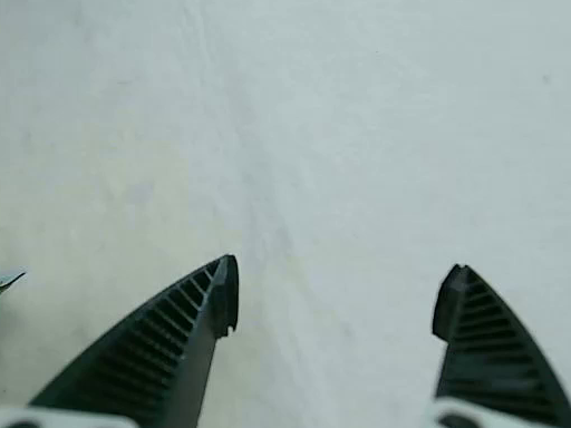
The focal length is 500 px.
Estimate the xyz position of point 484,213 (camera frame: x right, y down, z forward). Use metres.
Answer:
(0.101, 0.000, 0.260)

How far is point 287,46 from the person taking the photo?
0.300 meters

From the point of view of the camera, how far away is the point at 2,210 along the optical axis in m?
0.240

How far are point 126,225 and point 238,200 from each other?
55 mm

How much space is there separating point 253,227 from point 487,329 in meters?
0.152

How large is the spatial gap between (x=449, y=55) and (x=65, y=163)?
0.759 feet

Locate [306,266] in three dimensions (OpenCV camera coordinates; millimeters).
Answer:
(10, 25, 238)

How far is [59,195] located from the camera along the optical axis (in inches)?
9.63

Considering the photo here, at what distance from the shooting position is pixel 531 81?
0.983 feet

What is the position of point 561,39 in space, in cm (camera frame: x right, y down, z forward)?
(17.2, -10.9, 31.5)

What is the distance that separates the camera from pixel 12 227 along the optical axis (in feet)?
0.774

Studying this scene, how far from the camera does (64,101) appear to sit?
0.271 metres

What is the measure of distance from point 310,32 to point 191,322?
244 millimetres

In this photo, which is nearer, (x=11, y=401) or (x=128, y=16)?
(x=11, y=401)

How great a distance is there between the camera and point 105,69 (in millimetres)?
284

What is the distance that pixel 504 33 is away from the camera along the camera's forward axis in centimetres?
31.6

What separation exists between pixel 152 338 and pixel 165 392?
0.015m

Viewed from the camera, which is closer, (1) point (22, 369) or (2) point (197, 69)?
(1) point (22, 369)

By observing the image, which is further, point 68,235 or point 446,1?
point 446,1

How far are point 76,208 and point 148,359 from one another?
171 mm

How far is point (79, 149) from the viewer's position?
10.12 inches
